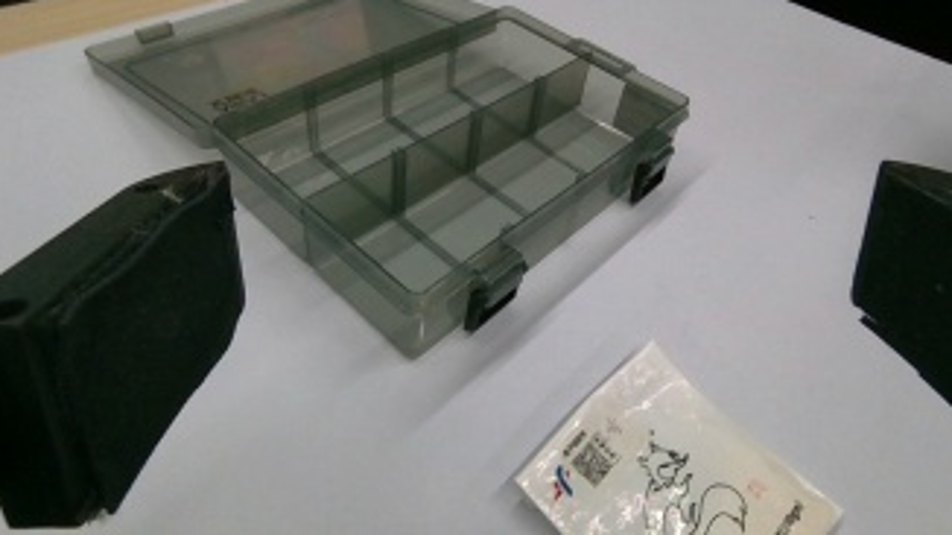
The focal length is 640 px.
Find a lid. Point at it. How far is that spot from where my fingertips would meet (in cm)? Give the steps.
Where the fingertips would meet: at (564, 195), depth ≈ 11.2 cm
Lid: at (200, 65), depth ≈ 35.1 cm
Forward = object depth − fingertip depth = 35.1 − 11.2 = 23.9 cm
Right of the fingertips ≈ -18.1 cm
Down from the fingertips ≈ -6.8 cm
Total distance = √(forward² + right² + down²) = √(23.9² + (-18.1)² + (-6.8)²) = 30.7 cm
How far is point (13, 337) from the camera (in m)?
0.053
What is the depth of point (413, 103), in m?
0.359
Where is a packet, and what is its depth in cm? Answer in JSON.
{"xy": [646, 469], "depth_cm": 21.7}
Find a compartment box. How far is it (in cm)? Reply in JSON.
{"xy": [433, 159], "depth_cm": 29.3}
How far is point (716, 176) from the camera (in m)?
0.352
